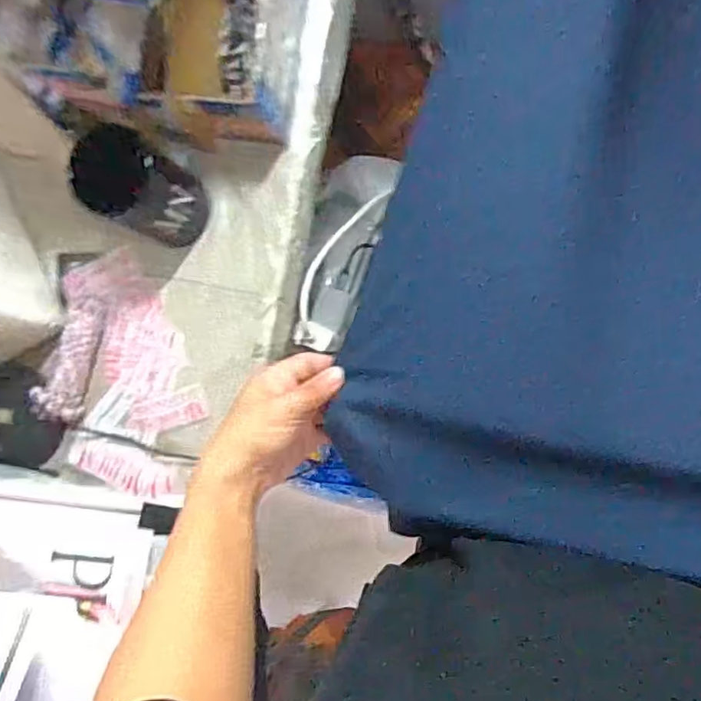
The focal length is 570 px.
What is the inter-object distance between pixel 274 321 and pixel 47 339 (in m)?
0.242

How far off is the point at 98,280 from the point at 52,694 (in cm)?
42.1

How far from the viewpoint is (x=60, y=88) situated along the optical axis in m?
0.593

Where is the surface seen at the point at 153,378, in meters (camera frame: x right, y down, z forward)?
(-0.209, 0.039, 0.675)

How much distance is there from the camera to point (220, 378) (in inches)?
25.30

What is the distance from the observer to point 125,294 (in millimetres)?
683

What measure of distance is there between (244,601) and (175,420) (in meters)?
0.303

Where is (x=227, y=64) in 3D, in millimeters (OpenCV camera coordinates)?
(-111, -272, 655)

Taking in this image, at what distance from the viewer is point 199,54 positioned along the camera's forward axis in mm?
635

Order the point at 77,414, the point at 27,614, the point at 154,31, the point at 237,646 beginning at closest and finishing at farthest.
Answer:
the point at 237,646
the point at 27,614
the point at 154,31
the point at 77,414

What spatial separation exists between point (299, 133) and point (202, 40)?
0.364 ft

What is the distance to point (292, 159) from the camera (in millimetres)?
641

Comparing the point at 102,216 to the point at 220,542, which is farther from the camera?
the point at 102,216

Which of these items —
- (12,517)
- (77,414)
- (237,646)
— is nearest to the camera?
(237,646)

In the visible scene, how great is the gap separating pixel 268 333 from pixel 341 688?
370 mm

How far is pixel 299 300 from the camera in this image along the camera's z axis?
0.670 meters

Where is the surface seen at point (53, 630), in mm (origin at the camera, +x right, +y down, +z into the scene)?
(-222, 216, 446)

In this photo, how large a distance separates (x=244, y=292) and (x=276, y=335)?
0.053 metres

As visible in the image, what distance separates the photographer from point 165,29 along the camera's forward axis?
0.609 m

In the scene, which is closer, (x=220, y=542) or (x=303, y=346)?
(x=220, y=542)

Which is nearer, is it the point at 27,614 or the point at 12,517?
the point at 27,614

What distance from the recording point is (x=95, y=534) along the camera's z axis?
492 millimetres

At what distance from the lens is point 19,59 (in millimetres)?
566
